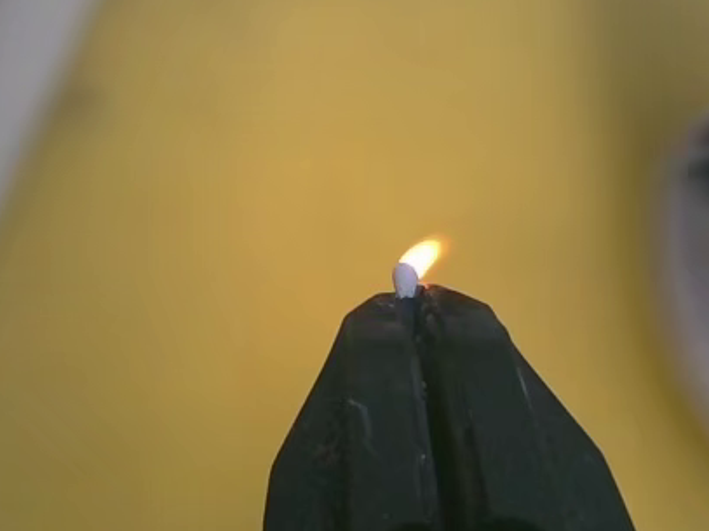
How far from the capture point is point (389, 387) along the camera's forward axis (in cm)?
7.2

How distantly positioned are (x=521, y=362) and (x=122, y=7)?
138mm

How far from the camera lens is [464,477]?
0.210 ft

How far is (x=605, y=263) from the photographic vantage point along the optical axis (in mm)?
168

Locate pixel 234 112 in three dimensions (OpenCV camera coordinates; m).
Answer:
(-0.028, -0.036, 0.159)

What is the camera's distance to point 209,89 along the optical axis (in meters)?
0.161

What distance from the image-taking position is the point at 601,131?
0.602 feet

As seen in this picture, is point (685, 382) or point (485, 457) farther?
point (685, 382)

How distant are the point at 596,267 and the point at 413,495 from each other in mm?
119

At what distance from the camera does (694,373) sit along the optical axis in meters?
0.150

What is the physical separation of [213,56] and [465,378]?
0.394 ft

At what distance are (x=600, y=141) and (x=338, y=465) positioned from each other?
14.4cm

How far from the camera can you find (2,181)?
0.469 ft

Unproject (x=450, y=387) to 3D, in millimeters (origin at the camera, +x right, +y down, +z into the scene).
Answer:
(10, 13, 72)

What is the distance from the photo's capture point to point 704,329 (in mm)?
152

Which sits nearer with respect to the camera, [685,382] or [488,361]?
[488,361]

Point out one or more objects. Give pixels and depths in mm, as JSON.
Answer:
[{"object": "burning match", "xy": [406, 277], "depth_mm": 107}]
